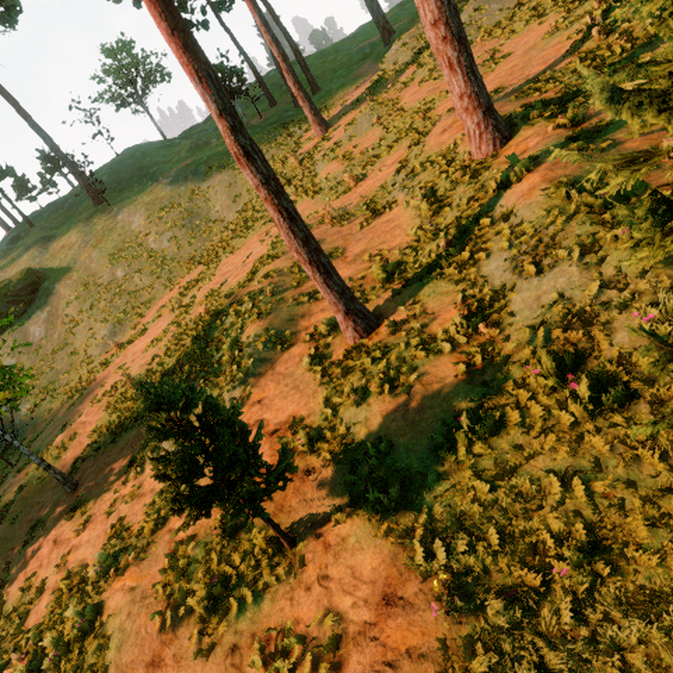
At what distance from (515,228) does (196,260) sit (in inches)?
1013

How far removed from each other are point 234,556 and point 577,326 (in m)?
6.58

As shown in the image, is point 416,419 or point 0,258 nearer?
point 416,419

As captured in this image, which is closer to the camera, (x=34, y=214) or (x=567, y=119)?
(x=567, y=119)

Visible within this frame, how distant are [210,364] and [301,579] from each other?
8.75 metres

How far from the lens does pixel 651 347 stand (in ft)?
11.8

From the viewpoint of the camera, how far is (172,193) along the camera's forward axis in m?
36.4

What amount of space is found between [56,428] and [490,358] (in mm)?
24558

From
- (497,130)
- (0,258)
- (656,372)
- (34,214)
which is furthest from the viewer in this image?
(34,214)

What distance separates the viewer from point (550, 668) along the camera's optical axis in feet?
14.7

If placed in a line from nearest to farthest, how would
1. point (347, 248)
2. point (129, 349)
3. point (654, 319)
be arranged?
point (654, 319) < point (347, 248) < point (129, 349)

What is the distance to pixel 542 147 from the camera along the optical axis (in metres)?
10.7

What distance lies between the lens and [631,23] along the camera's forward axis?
556 inches

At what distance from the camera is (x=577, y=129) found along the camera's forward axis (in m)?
10.8

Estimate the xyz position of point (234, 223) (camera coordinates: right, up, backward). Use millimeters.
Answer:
(-7115, 7821, -30511)

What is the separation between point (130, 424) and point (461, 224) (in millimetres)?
14150

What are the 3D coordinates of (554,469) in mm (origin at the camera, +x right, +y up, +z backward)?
(2648, -1622, -5623)

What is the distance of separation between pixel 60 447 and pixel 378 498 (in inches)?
747

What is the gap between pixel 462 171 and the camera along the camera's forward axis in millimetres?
12602

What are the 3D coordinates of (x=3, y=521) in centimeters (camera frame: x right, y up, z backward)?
(-1377, -761, -1774)

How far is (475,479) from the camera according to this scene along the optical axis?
6.13 m

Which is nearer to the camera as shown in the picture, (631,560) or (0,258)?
(631,560)

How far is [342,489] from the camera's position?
7.59 m
